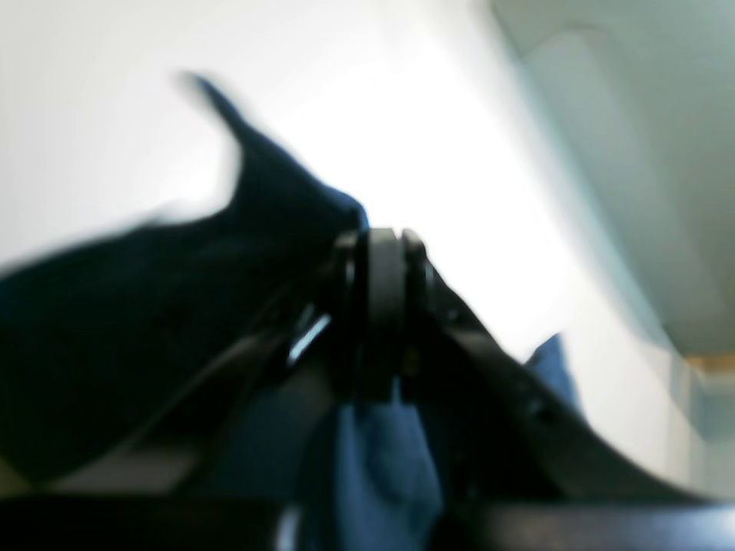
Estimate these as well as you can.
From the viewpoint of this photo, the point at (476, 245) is 42.2cm away.
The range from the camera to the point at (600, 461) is 5.4cm.
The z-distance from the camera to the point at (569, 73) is 57.7cm.
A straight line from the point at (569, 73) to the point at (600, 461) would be 65.6cm long.
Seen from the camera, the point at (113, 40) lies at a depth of 25.5cm.
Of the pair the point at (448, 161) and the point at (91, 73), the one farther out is the point at (448, 161).
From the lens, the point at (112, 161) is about 23.5cm away.
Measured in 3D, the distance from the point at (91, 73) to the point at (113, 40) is 3.0cm.
